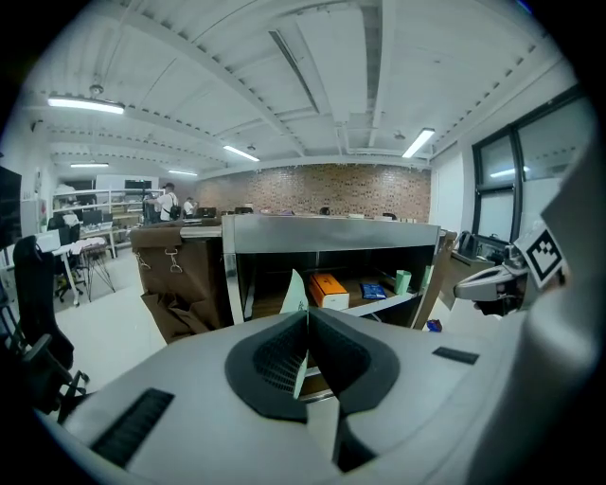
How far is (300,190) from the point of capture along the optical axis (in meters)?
3.80

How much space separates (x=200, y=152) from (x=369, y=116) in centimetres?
422.6

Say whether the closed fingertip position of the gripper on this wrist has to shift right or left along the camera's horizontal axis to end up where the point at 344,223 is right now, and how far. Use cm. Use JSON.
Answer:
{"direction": "right", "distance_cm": 8.2}

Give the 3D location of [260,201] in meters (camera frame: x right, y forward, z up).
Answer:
(-1.305, 4.067, 1.183)

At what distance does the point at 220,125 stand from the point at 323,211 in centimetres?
279.2

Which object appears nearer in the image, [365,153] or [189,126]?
[189,126]

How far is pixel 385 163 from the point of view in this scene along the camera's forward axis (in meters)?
3.15

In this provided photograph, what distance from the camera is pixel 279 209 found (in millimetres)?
3976

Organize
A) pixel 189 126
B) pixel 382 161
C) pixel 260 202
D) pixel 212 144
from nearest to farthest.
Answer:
pixel 189 126 → pixel 212 144 → pixel 382 161 → pixel 260 202

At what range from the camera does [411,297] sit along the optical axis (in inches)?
20.65

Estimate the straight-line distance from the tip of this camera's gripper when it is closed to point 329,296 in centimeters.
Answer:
33.4

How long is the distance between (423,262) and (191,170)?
5.98 meters

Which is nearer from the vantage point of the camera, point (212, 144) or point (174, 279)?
point (174, 279)

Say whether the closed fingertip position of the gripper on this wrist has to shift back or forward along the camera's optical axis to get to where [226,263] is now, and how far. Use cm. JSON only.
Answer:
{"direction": "forward", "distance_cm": 16.7}

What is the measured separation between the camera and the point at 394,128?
2.05 m

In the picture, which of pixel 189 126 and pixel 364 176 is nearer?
pixel 189 126

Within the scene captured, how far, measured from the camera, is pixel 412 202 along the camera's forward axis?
3.19 metres

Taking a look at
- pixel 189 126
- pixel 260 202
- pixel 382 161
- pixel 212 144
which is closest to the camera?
pixel 189 126

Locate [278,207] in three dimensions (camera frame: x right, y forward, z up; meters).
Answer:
(-0.740, 3.975, 0.945)

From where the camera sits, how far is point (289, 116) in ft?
6.92

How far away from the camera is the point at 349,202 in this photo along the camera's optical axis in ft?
11.70

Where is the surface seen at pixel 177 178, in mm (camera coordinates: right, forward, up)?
(-4017, 3427, 1978)

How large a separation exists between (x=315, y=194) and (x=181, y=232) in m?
3.73

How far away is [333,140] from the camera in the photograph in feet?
9.45

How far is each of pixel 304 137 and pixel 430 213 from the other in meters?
3.74

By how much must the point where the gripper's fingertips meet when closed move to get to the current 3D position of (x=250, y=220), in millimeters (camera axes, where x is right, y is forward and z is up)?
(-116, 163, 95)

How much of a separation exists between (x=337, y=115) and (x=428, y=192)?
3210mm
